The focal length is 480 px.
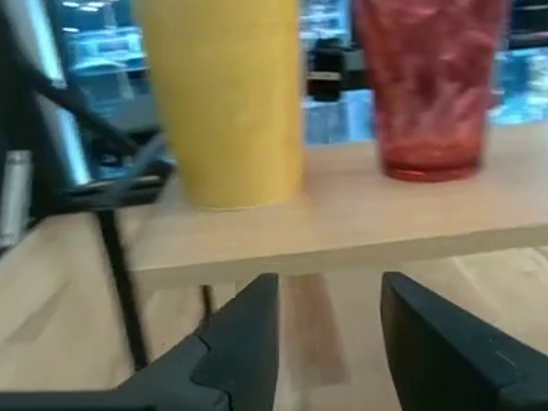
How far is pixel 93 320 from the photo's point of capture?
1.513ft

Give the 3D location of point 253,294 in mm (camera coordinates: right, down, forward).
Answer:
(-4, 17, 90)

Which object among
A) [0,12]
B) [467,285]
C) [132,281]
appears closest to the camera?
[132,281]

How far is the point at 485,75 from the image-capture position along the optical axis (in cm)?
26.8

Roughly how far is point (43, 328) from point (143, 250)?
285 mm

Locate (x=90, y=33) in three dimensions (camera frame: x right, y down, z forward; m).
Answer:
(-1.408, -1.326, 3.699)

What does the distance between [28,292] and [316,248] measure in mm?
434

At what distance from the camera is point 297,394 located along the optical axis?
1.108 ft

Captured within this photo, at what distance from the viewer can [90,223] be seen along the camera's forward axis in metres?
0.710

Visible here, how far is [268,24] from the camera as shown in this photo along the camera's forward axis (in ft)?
0.788

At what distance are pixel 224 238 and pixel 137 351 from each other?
69 mm

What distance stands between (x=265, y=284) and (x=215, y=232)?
15.6cm

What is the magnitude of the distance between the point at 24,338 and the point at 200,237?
298 millimetres

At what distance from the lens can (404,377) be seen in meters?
0.088

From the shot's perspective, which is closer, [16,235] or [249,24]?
[249,24]

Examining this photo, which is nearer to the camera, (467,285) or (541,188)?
(541,188)

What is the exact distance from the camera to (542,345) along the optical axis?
1.164ft

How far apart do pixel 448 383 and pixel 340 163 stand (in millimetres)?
280

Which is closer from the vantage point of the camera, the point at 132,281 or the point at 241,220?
the point at 132,281

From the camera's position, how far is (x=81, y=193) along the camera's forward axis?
2.737 feet

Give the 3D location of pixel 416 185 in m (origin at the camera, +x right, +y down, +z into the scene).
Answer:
(0.086, -0.012, 0.285)

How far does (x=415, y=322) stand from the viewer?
0.083 m

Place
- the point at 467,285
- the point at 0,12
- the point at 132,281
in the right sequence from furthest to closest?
1. the point at 0,12
2. the point at 467,285
3. the point at 132,281
